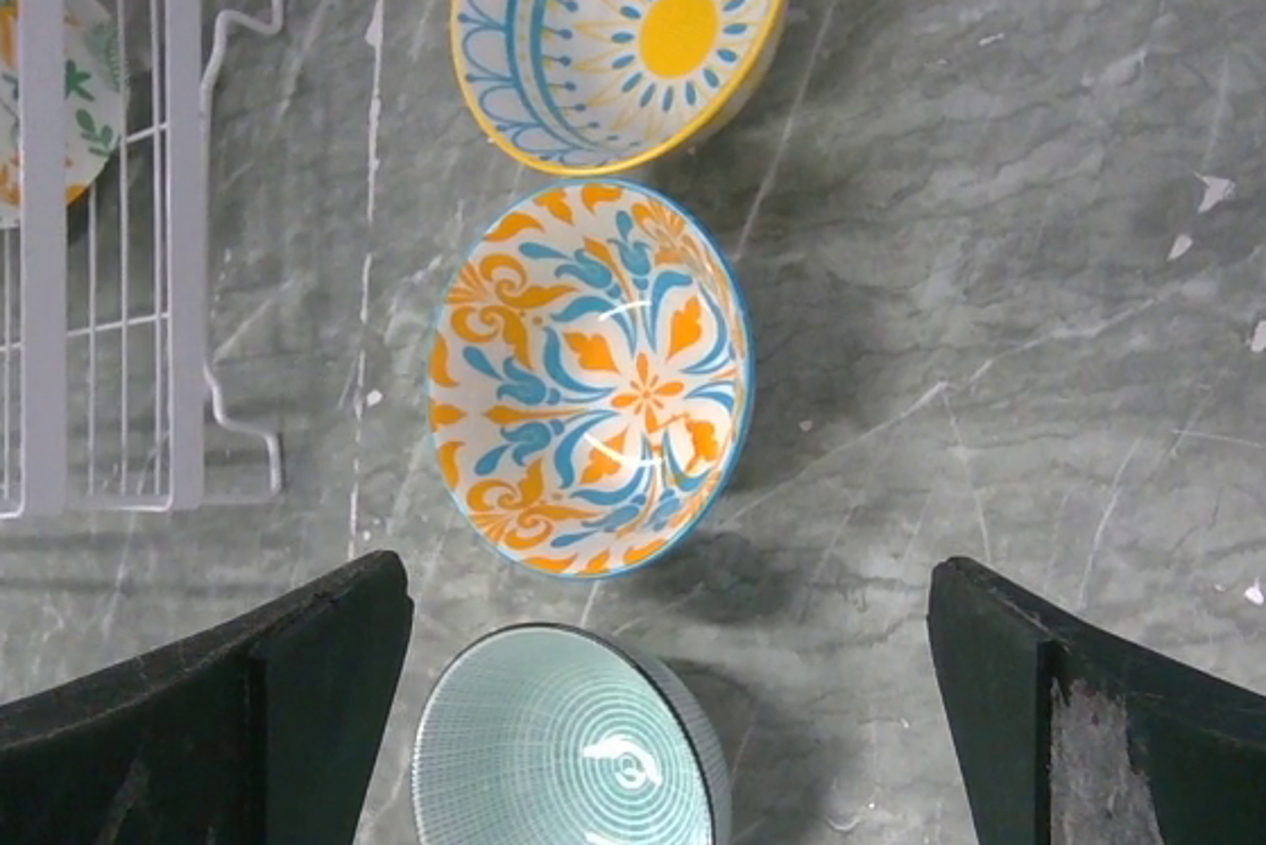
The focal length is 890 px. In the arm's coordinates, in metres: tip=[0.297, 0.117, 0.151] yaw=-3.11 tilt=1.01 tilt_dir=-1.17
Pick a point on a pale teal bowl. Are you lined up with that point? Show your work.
Pale teal bowl: at (571, 775)
Spot straight below the gripper: (921, 528)
Gap right in the picture ≈ -0.120 m
Gap up in the picture ≈ -0.090 m
Picture right, in the arm's axes = (cos(yaw), sin(yaw)) = (cos(-3.11), sin(-3.11)) = (-1.000, -0.032)
Picture up, in the arm's axes = (-sin(yaw), cos(yaw)) = (0.032, -1.000)
Move = gap right × picture right + gap up × picture up = -0.120 × (-1.000, -0.032) + (-0.090) × (0.032, -1.000) = (0.117, 0.094) m
Goal = tip + move = (0.297, 0.117) + (0.117, 0.094) = (0.414, 0.211) m
Distance to move = √(0.117² + 0.094²) = 0.150 m
Lined up (within 0.02 m)? 0.150 ≥ 0.02, so no
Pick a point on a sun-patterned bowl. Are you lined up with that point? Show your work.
Sun-patterned bowl: at (610, 44)
Spot straight below the gripper: (921, 528)
Gap right in the picture ≈ -0.106 m
Gap up in the picture ≈ 0.169 m
Picture right, in the arm's axes = (cos(yaw), sin(yaw)) = (cos(-3.11), sin(-3.11)) = (-1.000, -0.032)
Picture up, in the arm's axes = (-sin(yaw), cos(yaw)) = (0.032, -1.000)
Move = gap right × picture right + gap up × picture up = -0.106 × (-1.000, -0.032) + 0.169 × (0.032, -1.000) = (0.111, -0.166) m
Goal = tip + move = (0.297, 0.117) + (0.111, -0.166) = (0.408, -0.049) m
Distance to move = √(0.111² + (-0.166)²) = 0.200 m
Lined up (within 0.02 m)? 0.200 ≥ 0.02, so no
